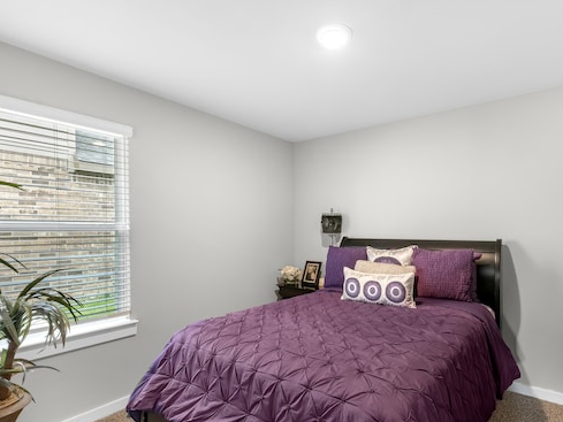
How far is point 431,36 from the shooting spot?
189cm

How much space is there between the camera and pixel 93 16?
1.89 metres

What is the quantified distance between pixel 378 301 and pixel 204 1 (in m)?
2.18

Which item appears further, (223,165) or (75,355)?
(223,165)

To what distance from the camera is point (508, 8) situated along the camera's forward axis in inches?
63.7

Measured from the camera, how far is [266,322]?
79.5 inches

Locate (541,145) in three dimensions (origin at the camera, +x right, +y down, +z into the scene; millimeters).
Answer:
(2131, -536, 2545)

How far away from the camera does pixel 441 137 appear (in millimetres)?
3071

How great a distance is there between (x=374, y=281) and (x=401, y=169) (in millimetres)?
1392

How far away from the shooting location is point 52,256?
7.83ft

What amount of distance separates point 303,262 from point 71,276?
2468 millimetres

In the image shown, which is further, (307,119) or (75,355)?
(307,119)

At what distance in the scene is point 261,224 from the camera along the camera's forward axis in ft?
12.7

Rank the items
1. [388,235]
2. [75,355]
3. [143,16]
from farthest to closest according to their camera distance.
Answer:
[388,235], [75,355], [143,16]

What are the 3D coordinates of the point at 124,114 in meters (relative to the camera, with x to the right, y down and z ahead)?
(-1.23, -0.76, 2.76)

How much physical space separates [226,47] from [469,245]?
249 cm

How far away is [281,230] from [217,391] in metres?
2.64

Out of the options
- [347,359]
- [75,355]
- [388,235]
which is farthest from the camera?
[388,235]

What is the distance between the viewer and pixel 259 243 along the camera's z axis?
3.83 metres

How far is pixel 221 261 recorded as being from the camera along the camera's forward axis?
343 cm

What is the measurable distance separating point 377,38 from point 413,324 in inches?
68.1

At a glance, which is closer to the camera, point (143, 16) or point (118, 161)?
point (143, 16)

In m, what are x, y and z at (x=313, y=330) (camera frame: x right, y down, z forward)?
(0.19, 0.68, 1.84)
